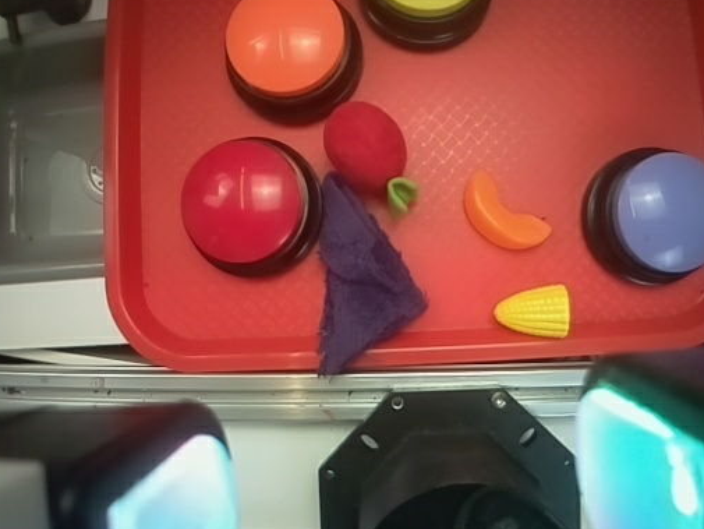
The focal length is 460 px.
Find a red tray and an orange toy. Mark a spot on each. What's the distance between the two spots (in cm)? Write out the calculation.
Red tray: pixel (628, 9), depth ~ 29.8 cm
Orange toy: pixel (502, 214), depth ~ 28.2 cm
Gap across the image ~ 16.8 cm
Depth gap = 29.8 - 28.2 = 1.6 cm
Straight-line distance = sqrt(gap across the image**2 + depth gap**2) = sqrt(16.8**2 + 1.6**2) = 16.9 cm
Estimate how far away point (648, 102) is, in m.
0.29
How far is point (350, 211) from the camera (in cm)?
27.5
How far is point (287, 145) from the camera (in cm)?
28.4
